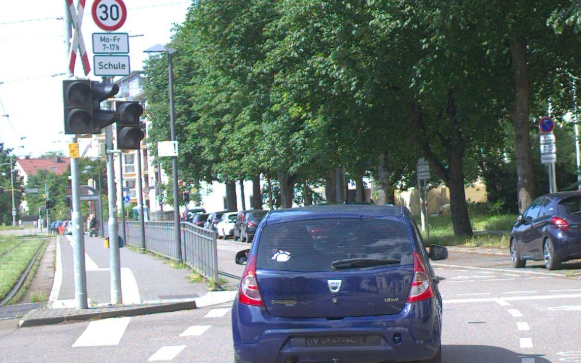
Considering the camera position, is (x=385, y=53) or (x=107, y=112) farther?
(x=385, y=53)

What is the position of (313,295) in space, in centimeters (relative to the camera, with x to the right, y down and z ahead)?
(18, 88, 1350)

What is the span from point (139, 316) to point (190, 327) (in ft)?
7.17

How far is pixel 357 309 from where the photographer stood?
13479mm

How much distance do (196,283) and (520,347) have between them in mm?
13567

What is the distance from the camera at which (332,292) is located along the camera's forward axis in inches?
530

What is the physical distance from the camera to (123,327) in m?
21.8

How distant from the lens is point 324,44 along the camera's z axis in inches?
1874

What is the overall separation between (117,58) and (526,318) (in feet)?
29.1

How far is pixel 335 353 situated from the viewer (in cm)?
1357

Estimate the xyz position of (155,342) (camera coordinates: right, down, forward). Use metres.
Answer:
(-1.49, 1.77, 19.20)

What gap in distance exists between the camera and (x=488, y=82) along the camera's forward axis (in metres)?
48.5

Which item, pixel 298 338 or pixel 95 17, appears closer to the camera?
pixel 298 338

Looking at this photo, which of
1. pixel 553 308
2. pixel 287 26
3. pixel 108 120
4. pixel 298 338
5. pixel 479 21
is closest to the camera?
pixel 298 338

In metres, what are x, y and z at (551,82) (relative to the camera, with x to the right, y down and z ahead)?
(7.78, -2.94, 51.67)

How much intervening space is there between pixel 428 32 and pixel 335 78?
426 centimetres

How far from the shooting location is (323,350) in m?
13.5

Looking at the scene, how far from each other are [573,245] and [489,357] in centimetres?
1577

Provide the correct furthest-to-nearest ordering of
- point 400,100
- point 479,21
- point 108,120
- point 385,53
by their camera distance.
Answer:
1. point 400,100
2. point 385,53
3. point 479,21
4. point 108,120

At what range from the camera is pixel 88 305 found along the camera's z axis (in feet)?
87.1

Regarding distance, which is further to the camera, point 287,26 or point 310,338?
point 287,26

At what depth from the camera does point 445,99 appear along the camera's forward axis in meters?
49.2

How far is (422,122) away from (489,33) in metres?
10.4
